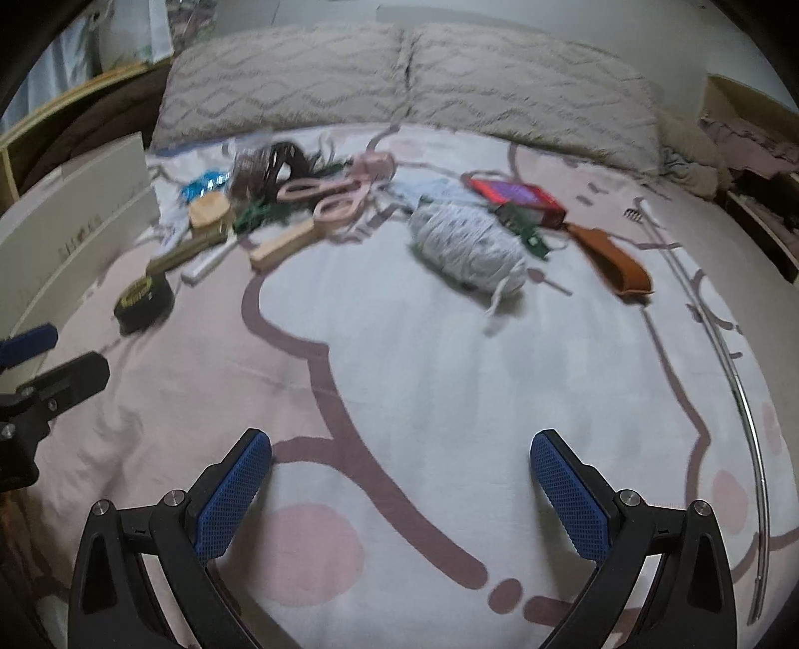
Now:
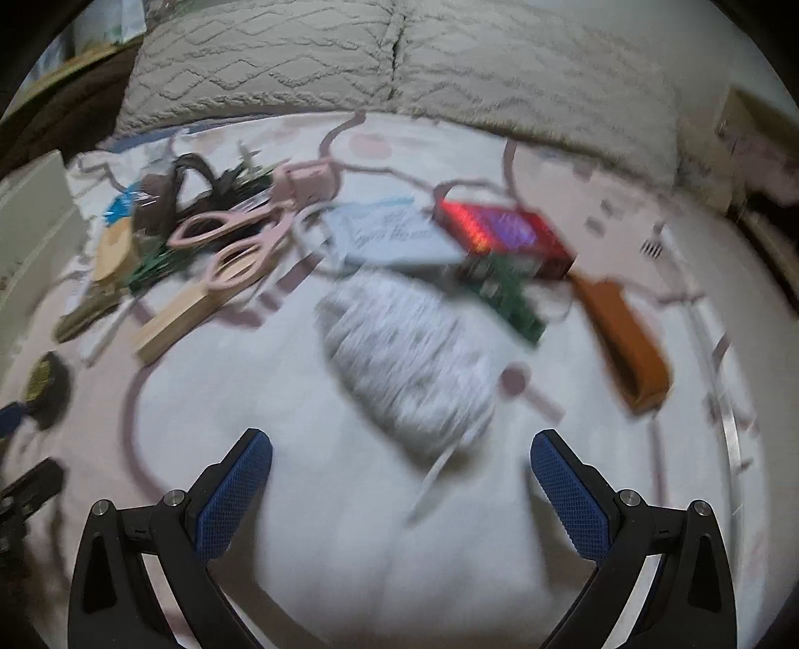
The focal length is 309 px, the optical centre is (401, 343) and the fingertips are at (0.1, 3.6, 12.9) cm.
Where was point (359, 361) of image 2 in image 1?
[444, 238]
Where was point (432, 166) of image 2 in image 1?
[456, 161]
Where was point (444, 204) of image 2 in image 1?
[473, 179]
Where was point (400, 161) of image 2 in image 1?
[432, 158]
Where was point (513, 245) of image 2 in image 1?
[522, 202]
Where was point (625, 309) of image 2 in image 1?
[609, 242]
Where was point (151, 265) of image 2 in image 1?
[255, 214]
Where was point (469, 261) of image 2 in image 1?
[495, 207]
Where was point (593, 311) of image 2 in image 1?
[585, 244]
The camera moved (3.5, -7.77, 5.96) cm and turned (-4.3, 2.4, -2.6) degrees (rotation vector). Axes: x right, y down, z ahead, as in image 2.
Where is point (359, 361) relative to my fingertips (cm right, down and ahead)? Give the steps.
Same point in image 1: (444, 238)
Lens distortion: small
With the camera's turn undone = (444, 238) rotated by (4.3, -2.4, 2.6) degrees = (437, 214)
Disparity in y = 214 − 361 = -147 px
Pixels from centre = 214 − 343 = -129 px
Depth = (focal length × move down − pixels from centre × move ahead) / disparity = (309 × (-7.77) − (-129) × 5.96) / (-147) = (-2400.93 − (-768.84)) / (-147) = -1632.09 / (-147) = 11.1 cm
Right of the camera = (x − centre x) × depth / focal length = (359 − 401) × 11.1 / 309 = -1.5 cm
Down from the camera = (y − centre y) × depth / focal length = (361 − 343) × 11.1 / 309 = 0.6 cm
From the fingertips = (right, down, depth) − fingertips = (-1.5, 0.6, 11.1) − (0.1, 3.6, 12.9) = (-1.6, -3.0, -1.8) cm
Between the fingers? no
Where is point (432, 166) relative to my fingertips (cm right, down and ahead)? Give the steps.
Same point in image 1: (456, 161)
Lens distortion: too large to triangulate
Estimated depth ≈ 24.6 cm
Right of the camera ≈ 2.8 cm
Down from the camera ≈ -16.1 cm
From the fingertips = (right, down, depth) − fingertips = (2.8, -16.1, 24.6) − (0.1, 3.6, 12.9) = (2.7, -19.7, 11.7) cm
Between the fingers? no
